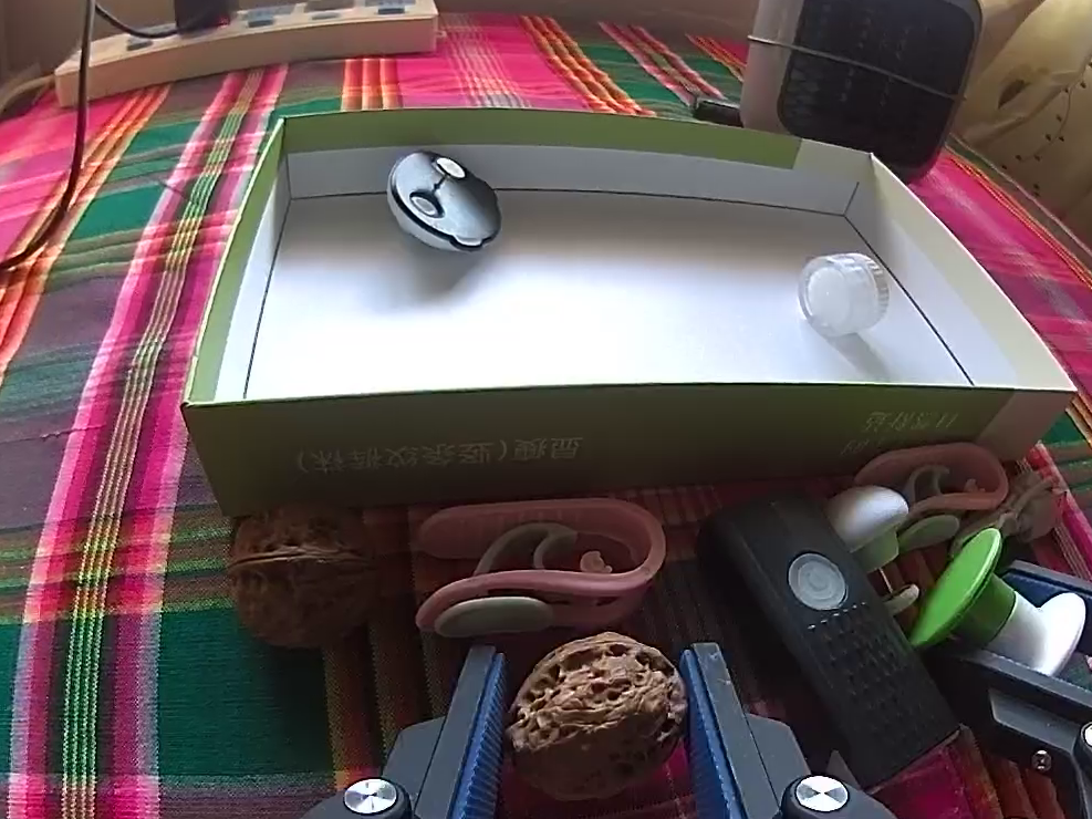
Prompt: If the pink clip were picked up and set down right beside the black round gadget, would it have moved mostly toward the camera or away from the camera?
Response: away from the camera

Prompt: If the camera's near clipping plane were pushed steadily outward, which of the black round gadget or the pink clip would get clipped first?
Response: the pink clip

